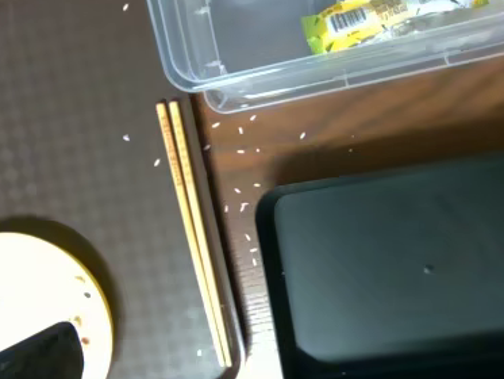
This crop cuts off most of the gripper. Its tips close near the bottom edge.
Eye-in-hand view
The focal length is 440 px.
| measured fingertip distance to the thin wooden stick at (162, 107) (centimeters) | 32.8 |
